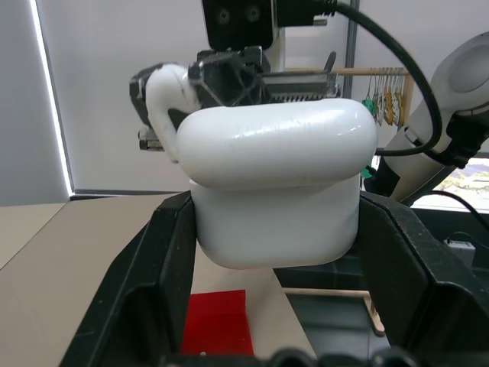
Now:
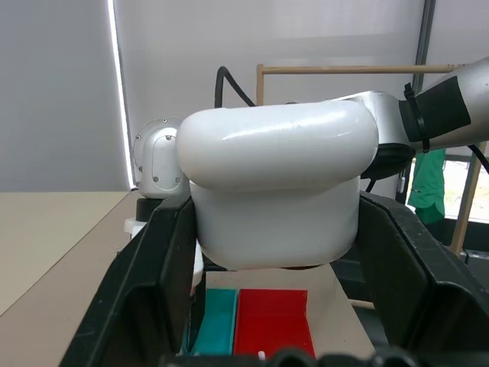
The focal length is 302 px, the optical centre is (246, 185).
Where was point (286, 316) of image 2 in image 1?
[227, 316]
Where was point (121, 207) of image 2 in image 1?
[59, 219]
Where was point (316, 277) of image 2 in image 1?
[256, 275]
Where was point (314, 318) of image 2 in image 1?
[253, 314]
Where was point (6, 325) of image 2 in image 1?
out of view
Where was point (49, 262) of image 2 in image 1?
out of view
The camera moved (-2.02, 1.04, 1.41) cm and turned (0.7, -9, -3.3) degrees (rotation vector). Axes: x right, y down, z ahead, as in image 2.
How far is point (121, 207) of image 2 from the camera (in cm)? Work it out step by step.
Match in image 1: (59, 219)
Lens distortion: small
With the camera's turn undone = (59, 219) rotated by (-0.7, 9, 3.3) degrees = (118, 211)
Parallax in y = 211 - 207 = 4 px, too small to triangulate
Depth by eye ≈ 67.1 cm
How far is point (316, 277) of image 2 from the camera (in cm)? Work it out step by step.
Match in image 1: (256, 275)
Lens distortion: small
With the camera's turn undone = (256, 275) rotated by (-0.7, 9, 3.3) degrees = (299, 282)
Parallax in x = 299 - 316 = -17 px
Pixels from centre = 299 - 246 = 53 px
Depth = (focal length · move right - pixels from centre · move ahead) / parallax = (302 · (-2.02) - 53 · 1.41) / (-17) = (-610.04 - 74.73) / (-17) = -684.77 / (-17) = 40.3 cm
